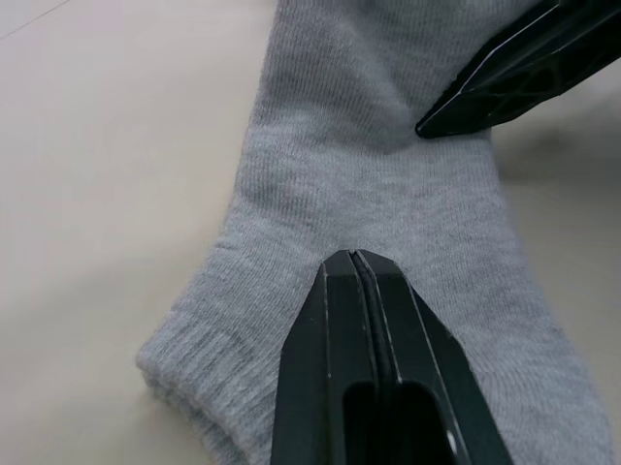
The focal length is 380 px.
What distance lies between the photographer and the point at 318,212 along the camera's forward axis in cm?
10.1

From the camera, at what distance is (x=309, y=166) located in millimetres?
107

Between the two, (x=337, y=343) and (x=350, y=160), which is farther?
(x=350, y=160)

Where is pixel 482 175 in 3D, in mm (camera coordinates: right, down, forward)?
(51, -17, 113)

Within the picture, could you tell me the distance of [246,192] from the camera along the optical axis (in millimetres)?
102

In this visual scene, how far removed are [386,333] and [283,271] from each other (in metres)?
0.034

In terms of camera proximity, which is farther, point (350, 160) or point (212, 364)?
point (350, 160)

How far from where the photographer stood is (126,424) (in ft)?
0.265

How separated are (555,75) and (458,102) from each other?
32 millimetres

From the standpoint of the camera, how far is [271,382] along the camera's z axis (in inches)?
2.90

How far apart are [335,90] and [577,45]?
70 mm

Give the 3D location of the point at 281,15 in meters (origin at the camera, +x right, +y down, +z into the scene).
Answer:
(-0.008, -0.060, 0.105)

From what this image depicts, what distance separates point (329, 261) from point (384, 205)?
3.8cm

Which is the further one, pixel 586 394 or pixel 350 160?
pixel 350 160

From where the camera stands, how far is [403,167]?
4.62 inches

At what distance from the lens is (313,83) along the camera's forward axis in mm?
110

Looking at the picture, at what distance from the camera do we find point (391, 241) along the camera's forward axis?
10.3 cm

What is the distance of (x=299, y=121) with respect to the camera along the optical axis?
0.367 feet

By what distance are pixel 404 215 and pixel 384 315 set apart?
4.9cm

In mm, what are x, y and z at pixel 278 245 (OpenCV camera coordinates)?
(-8, 3, 93)
